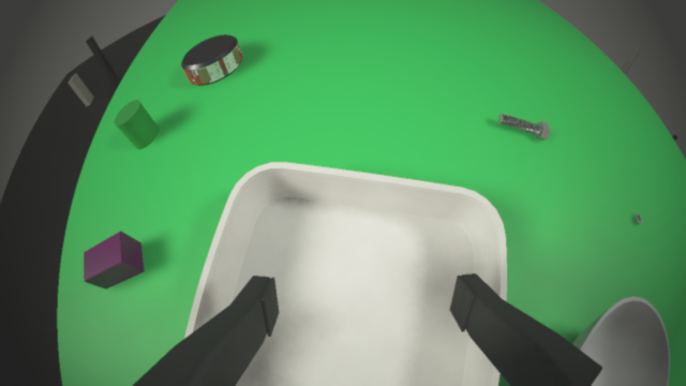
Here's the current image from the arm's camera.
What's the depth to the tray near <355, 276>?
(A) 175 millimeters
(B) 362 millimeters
A
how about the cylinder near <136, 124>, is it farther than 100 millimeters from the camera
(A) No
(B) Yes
B
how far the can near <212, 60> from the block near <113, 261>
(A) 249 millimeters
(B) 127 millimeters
A
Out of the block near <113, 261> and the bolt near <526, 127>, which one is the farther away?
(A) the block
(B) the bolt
B
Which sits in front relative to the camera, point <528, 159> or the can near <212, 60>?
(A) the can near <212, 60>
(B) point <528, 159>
B
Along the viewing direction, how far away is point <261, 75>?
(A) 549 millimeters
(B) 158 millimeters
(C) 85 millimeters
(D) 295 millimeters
D
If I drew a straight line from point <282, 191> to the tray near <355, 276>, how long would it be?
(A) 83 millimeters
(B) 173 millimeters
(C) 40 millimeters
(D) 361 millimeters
A
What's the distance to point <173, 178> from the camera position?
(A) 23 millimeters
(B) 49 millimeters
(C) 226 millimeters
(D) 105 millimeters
C
